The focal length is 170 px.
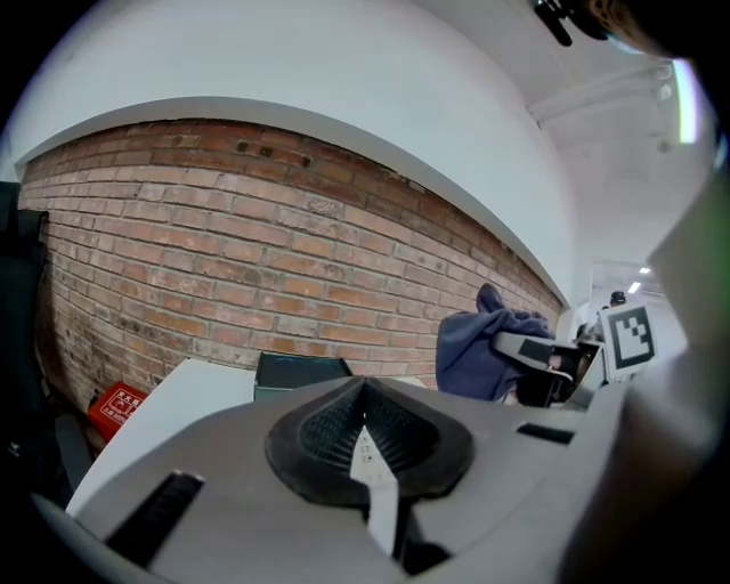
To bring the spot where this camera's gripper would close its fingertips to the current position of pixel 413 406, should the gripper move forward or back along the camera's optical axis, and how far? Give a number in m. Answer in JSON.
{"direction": "back", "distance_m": 0.041}

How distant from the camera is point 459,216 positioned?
626mm

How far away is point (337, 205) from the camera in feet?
1.52

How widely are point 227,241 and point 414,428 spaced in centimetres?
53.6

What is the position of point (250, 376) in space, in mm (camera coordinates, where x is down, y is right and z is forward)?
(244, -328, 409)

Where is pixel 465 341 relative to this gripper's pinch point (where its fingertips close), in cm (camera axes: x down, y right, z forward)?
(1.3, 12.6, 9.7)

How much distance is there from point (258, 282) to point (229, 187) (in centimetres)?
27.9

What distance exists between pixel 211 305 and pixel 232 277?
100 millimetres

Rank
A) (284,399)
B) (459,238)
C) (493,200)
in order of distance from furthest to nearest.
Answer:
(459,238) > (493,200) > (284,399)

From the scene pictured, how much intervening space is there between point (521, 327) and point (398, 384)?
0.565ft

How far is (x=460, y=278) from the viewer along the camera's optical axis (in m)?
0.67

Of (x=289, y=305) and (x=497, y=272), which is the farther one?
(x=497, y=272)

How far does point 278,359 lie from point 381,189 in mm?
593

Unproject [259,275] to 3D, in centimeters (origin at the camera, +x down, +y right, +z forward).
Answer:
(-4.4, -28.4, 41.9)

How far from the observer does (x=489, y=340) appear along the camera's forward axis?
18.9cm

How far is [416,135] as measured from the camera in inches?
14.49

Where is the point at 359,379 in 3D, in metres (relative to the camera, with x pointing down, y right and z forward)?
(0.055, -0.003, 0.101)

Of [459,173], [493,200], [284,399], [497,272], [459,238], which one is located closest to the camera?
[284,399]

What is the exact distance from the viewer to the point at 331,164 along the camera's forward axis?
0.44 meters

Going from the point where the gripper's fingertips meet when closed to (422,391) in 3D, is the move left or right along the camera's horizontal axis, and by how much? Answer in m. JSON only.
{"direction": "right", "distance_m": 0.023}

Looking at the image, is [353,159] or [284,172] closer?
[284,172]

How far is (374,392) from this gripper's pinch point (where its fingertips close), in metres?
0.02

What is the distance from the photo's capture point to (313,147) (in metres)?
0.41

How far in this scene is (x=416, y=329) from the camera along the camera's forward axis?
2.035 ft

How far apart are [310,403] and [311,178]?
0.53m

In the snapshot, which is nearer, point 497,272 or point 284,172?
point 284,172

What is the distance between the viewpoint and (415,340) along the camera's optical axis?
0.63 m
